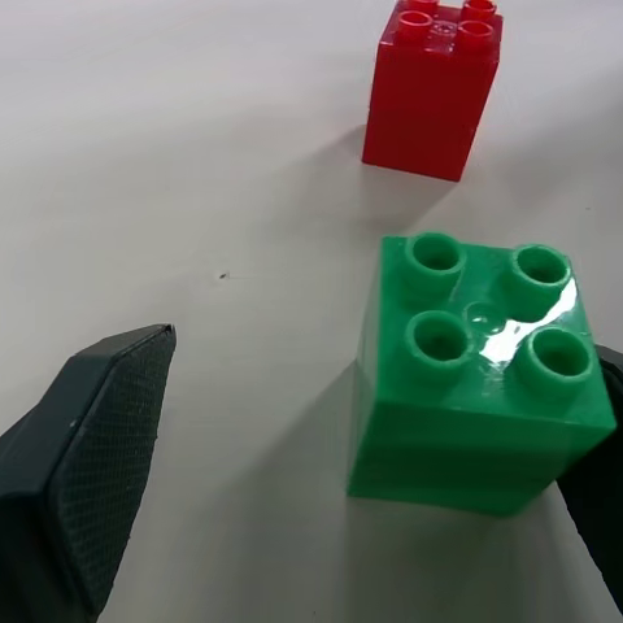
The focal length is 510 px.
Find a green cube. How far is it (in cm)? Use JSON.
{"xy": [482, 401], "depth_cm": 6.8}
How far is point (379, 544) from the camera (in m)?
0.09
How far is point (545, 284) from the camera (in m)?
0.07
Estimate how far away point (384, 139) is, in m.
0.15
